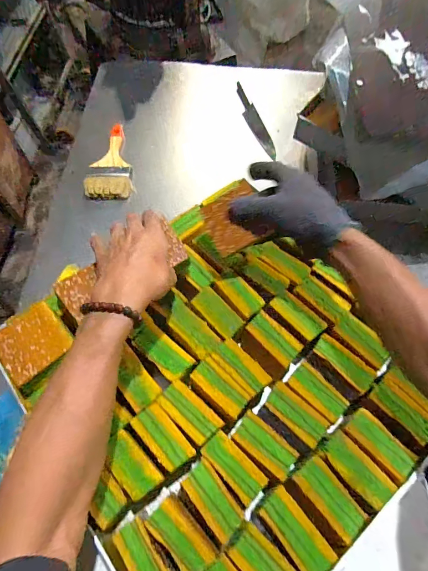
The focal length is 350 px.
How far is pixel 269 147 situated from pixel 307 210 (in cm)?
51.8

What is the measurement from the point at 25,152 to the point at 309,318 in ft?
5.61

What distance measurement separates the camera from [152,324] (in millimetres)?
449

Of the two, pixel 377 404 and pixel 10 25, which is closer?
pixel 377 404

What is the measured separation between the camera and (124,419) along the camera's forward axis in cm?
39.8

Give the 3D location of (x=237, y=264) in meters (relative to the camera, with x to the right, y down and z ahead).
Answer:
(0.032, -0.029, 0.494)

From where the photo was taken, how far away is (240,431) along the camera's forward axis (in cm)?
39.6

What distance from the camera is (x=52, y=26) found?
63.23 inches

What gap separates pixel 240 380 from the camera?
41.9cm

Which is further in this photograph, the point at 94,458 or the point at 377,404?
the point at 377,404

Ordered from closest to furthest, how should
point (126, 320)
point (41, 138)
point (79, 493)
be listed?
point (79, 493)
point (126, 320)
point (41, 138)

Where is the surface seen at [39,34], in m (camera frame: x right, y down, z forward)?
(-0.771, -1.112, 1.570)

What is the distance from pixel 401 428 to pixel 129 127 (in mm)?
949

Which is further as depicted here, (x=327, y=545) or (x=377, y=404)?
(x=377, y=404)

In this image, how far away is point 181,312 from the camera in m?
0.46

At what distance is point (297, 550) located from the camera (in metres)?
0.35

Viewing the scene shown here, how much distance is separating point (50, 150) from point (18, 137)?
0.15 meters

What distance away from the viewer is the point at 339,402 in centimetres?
41.0

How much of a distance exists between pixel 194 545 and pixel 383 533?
21.6 centimetres

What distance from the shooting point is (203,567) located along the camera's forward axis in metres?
0.34

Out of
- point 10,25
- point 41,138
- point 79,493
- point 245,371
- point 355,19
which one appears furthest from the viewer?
point 41,138

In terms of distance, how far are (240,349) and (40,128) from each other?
5.673 ft

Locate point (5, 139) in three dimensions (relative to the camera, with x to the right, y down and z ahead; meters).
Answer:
(-0.831, -0.582, 1.414)
